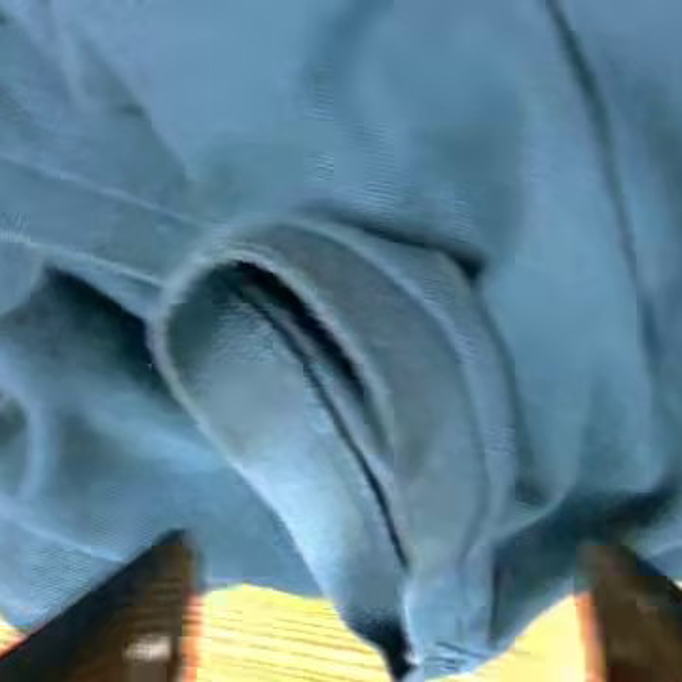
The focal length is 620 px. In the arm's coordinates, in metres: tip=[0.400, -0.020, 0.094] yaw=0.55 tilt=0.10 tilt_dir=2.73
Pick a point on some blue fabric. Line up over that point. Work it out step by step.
Blue fabric: at (362, 323)
Spot straight below the gripper: (405, 393)
Error right in the picture ≈ -0.010 m
Error up in the picture ≈ 0.018 m
Picture right, in the arm's axes = (cos(yaw), sin(yaw)) = (cos(0.55), sin(0.55)) = (0.853, 0.523)
Picture up, in the arm's axes = (-sin(yaw), cos(yaw)) = (-0.523, 0.853)
Move = error right * picture right + error up * picture up = -0.010 * (0.853, 0.523) + 0.018 * (-0.523, 0.853) = (-0.018, 0.010) m
Target = tip + move = (0.400, -0.020) + (-0.018, 0.010) = (0.382, -0.010) m
Distance to move = sqrt((-0.018)^2 + 0.010^2) = 0.021 m
Already lined up (within 0.02 m)? 0.021 >= 0.02, so no
